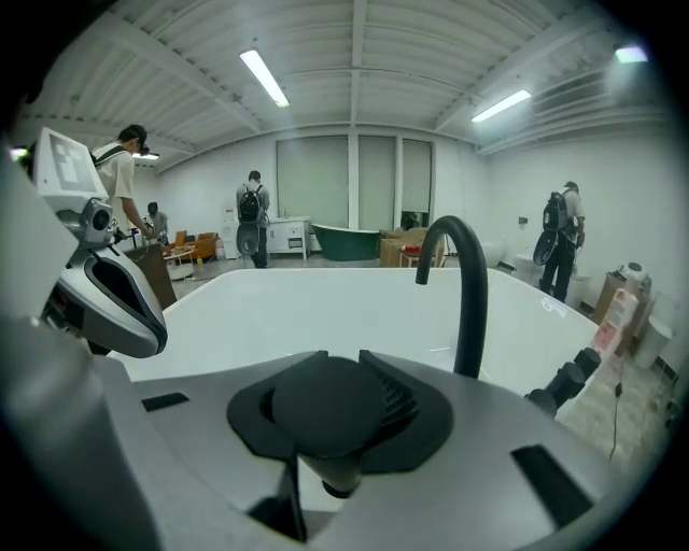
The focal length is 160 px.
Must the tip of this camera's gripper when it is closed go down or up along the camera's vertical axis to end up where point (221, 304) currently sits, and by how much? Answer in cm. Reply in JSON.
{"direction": "down", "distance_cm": 8.2}

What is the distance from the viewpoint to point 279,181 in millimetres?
3262

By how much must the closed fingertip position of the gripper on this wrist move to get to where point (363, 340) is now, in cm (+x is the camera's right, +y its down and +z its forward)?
(10.9, 30.6, 72.3)

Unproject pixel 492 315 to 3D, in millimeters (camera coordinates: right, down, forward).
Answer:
(777, 222, 664)

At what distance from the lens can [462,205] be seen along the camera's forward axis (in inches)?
123.16

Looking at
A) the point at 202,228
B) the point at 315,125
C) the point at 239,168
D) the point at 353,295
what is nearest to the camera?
the point at 353,295

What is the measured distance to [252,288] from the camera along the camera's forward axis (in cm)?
75.5

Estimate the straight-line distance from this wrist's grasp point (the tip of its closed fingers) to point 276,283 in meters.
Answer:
0.73

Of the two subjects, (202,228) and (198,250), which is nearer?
(198,250)

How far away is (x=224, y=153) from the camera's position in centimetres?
291.0

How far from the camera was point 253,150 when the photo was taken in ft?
9.62

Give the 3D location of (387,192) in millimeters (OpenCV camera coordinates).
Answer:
(936, -1781, 3281)

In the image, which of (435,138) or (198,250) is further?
(198,250)

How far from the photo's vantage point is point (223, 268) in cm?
292.0

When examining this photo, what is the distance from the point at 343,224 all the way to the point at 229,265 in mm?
2676

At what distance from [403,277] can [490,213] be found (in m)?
4.23

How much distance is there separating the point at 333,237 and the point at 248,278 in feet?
7.47

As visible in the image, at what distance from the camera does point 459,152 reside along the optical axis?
2.74m

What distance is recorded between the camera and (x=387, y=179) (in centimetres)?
318.1

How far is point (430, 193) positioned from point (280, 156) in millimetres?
3488

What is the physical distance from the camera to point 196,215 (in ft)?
11.22

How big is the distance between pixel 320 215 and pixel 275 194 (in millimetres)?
1160

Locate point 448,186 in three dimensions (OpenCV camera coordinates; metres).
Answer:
(2.342, -1.954, 3.042)

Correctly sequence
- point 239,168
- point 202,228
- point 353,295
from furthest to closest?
point 202,228, point 239,168, point 353,295

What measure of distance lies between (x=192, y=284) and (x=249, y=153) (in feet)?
10.20

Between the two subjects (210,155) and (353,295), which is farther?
(210,155)

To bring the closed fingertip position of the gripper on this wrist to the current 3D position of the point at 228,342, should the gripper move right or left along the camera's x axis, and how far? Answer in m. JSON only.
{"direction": "left", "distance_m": 0.506}
